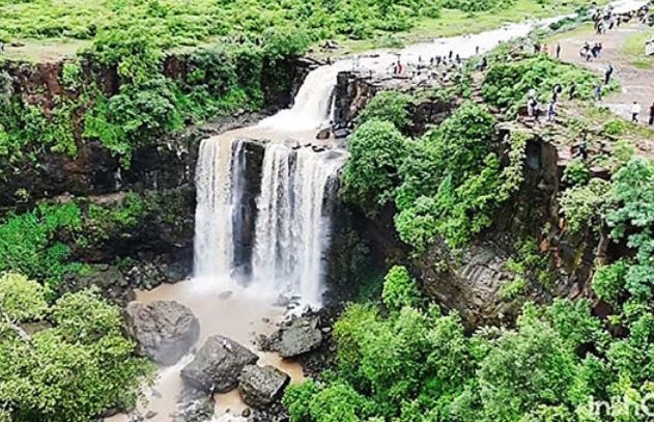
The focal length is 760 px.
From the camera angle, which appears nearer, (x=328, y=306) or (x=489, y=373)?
(x=489, y=373)

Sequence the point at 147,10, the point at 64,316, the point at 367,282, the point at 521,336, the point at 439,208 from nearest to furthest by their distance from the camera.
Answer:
1. the point at 521,336
2. the point at 64,316
3. the point at 439,208
4. the point at 367,282
5. the point at 147,10

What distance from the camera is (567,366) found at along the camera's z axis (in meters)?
15.4

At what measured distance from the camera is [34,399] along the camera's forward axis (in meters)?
16.1

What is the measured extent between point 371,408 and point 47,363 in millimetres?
9077

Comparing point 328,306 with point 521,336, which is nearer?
point 521,336

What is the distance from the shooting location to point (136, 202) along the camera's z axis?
1282 inches

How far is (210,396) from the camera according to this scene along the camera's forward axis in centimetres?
2483

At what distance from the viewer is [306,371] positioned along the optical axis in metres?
25.9

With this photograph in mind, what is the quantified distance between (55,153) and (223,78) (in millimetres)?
8420

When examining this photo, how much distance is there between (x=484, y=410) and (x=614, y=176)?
6.39 metres

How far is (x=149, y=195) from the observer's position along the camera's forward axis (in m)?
32.8

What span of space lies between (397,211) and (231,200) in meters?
8.55

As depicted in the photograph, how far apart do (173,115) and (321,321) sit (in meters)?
11.8

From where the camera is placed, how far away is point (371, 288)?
27.7 meters

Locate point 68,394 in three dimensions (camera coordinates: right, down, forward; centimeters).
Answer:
(-582, 414, 1706)

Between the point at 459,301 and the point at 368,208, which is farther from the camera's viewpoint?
the point at 368,208

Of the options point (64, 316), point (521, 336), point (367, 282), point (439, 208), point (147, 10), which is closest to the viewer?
point (521, 336)

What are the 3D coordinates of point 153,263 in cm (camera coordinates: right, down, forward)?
(-744, 227, 3253)

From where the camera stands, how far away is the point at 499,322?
20406mm

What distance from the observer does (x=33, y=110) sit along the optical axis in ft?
104

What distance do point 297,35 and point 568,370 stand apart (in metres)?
25.3

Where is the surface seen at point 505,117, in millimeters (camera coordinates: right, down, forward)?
(5621, -2941, 23859)
